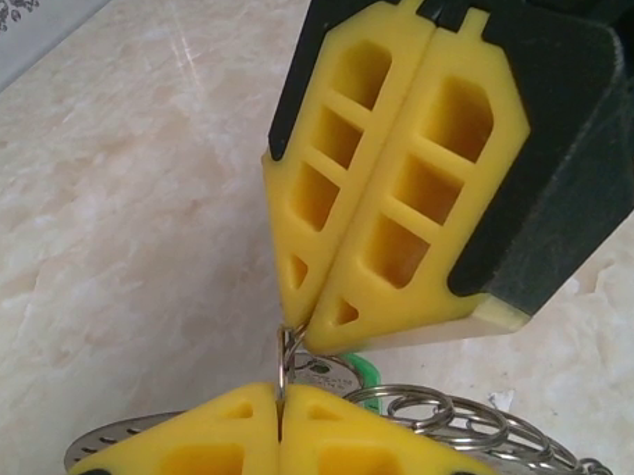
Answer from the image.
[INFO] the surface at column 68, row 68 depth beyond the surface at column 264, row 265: 233 mm
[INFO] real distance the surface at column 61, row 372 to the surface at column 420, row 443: 347 mm
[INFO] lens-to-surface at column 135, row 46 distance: 636 mm
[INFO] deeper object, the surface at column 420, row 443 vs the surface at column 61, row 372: the surface at column 61, row 372
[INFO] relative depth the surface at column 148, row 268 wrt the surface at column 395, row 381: 80 mm
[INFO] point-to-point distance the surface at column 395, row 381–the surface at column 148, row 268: 201 mm
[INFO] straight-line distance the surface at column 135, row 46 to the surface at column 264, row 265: 393 mm
